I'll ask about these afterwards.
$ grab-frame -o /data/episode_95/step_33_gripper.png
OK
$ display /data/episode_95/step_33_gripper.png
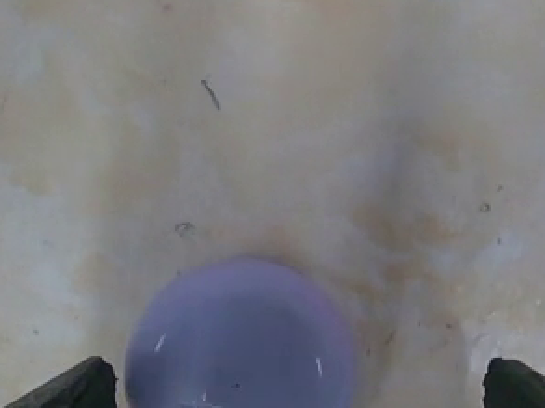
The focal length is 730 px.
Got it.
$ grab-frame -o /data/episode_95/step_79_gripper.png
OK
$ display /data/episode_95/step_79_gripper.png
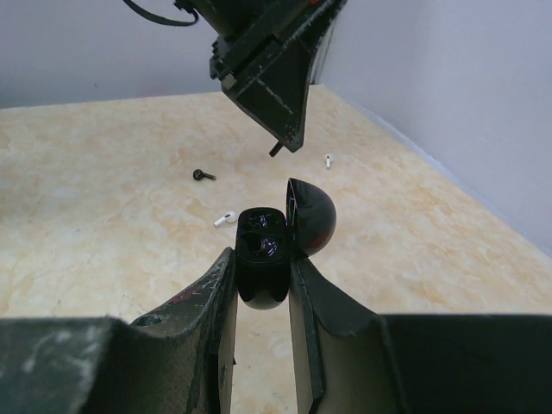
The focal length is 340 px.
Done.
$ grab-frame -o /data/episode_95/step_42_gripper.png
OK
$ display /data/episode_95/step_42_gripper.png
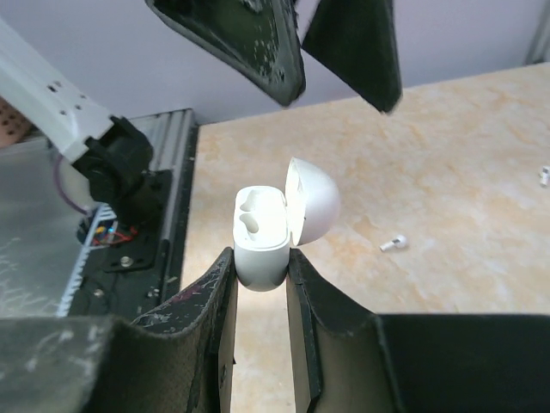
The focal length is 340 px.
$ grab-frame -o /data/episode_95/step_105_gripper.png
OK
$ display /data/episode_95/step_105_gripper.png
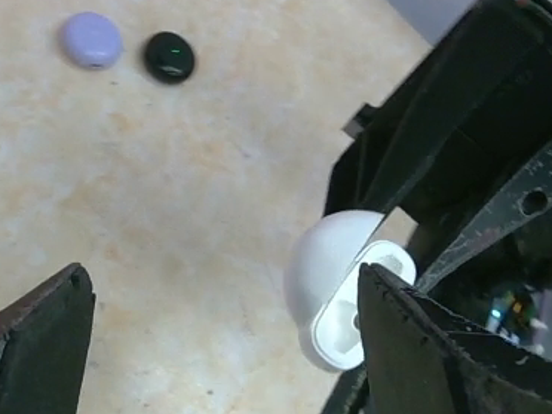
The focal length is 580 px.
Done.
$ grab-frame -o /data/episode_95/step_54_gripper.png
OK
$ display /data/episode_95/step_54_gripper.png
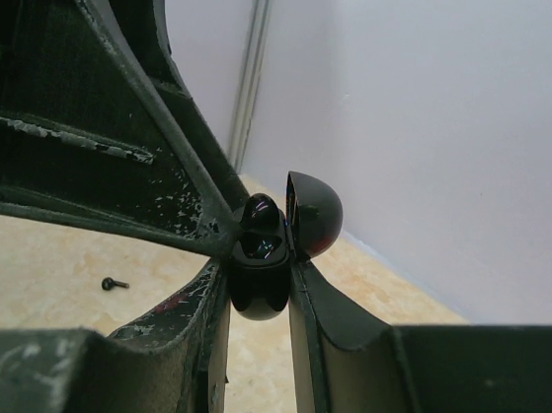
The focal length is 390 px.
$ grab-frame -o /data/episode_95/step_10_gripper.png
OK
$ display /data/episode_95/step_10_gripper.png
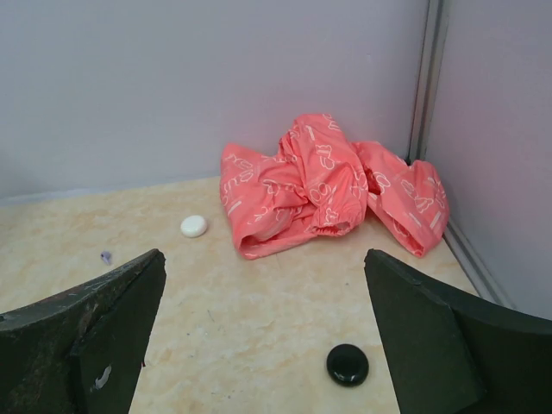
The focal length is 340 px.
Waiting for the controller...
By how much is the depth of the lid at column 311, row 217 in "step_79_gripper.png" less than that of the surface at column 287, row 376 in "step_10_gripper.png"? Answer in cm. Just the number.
28.0
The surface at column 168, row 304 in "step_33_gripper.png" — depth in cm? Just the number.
15.1
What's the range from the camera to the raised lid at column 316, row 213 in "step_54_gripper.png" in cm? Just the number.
12.4
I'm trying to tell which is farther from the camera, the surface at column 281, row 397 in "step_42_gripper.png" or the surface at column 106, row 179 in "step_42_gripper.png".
surface at column 106, row 179 in "step_42_gripper.png"
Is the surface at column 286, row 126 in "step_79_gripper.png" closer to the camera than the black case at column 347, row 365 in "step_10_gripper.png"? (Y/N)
Y
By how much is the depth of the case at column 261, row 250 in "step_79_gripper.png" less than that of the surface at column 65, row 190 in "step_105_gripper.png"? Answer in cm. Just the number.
28.9
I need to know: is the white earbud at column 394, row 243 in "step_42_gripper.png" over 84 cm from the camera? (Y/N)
N
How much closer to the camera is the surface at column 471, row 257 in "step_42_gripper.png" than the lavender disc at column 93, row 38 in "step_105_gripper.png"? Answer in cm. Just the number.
7.4
